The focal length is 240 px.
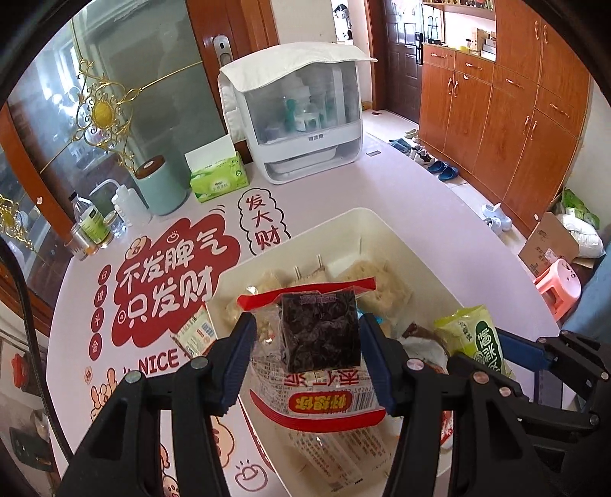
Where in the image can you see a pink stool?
[557, 286]

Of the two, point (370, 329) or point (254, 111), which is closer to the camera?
point (370, 329)

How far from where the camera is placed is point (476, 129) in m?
1.170

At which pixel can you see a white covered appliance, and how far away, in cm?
(302, 117), 41.3 cm

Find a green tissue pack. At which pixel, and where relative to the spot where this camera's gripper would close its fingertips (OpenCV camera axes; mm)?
(217, 180), offset (-198, -215, 362)

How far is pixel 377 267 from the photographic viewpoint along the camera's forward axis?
32.2cm

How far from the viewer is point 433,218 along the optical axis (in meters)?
0.395

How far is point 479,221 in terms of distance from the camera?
0.375 meters

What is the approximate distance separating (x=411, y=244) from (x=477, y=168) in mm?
1647

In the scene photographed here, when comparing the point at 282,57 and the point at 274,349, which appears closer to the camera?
the point at 274,349

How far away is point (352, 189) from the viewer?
0.472 meters

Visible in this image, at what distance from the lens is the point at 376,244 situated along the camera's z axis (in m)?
0.325

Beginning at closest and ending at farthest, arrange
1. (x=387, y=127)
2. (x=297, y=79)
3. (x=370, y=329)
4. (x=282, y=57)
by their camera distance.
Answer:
1. (x=370, y=329)
2. (x=282, y=57)
3. (x=297, y=79)
4. (x=387, y=127)

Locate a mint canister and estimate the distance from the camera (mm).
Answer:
(156,187), 466 mm

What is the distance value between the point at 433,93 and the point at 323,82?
1.729 meters

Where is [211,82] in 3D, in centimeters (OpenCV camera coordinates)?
(-22.8, -43.6, 42.5)

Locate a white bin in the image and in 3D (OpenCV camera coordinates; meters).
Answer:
(382,225), at (0.103, -0.043, 0.292)

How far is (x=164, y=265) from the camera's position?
42.2cm

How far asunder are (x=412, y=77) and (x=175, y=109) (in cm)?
269.7

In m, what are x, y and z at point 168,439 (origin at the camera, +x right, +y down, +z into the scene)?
(-0.197, 0.262, 0.221)

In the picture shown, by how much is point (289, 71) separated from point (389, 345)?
16.85 inches

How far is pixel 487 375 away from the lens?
2.35 inches
